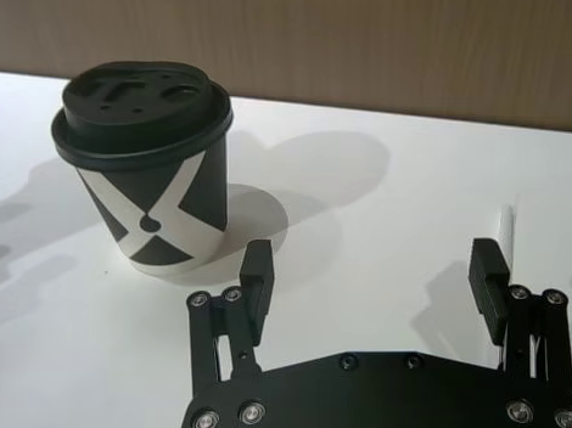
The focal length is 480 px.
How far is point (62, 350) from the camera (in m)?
0.239
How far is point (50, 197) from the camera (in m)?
0.336
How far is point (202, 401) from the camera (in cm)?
10.7
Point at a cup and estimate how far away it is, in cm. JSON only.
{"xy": [140, 127], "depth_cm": 21.9}
